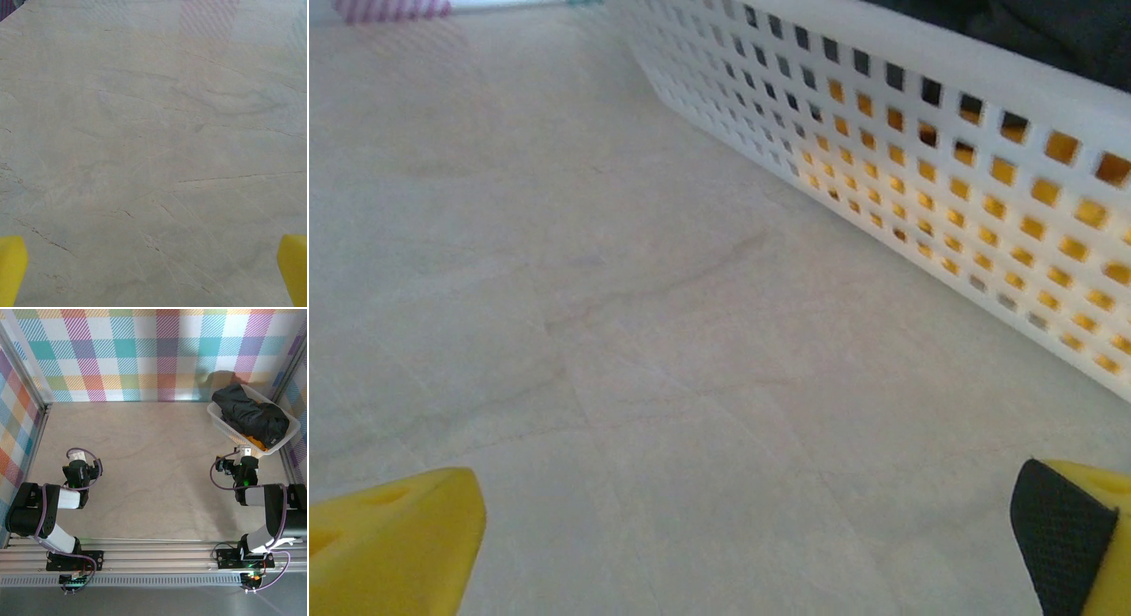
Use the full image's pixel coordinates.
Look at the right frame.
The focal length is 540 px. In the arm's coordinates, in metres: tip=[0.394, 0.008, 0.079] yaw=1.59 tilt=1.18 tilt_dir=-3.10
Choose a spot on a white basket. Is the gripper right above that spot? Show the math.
White basket: at (950, 53)
Spot straight below the gripper: (763, 584)
Error right in the picture ≈ 0.049 m
Error up in the picture ≈ 0.084 m
Picture right, in the arm's axes = (cos(yaw), sin(yaw)) = (cos(1.59), sin(1.59)) = (-0.019, 1.000)
Picture up, in the arm's axes = (-sin(yaw), cos(yaw)) = (-1.000, -0.019)
Move = error right × picture right + error up × picture up = 0.049 × (-0.019, 1.000) + 0.084 × (-1.000, -0.019) = (-0.085, 0.047) m
New position = tip + move = (0.394, 0.008) + (-0.085, 0.047) = (0.309, 0.055) m
Distance to move = √((-0.085)² + 0.047²) = 0.097 m
Lined up (within 0.02 m)? 0.097 ≥ 0.02, so no
